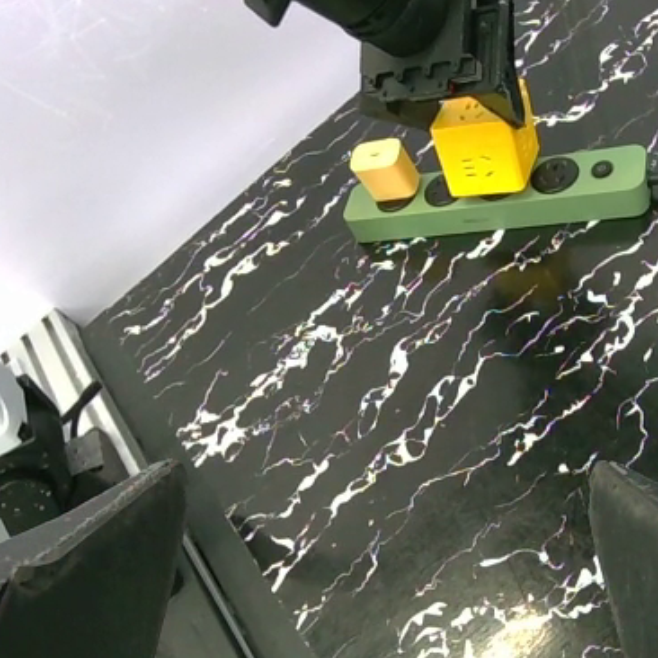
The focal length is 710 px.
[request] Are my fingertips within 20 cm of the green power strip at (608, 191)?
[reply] no
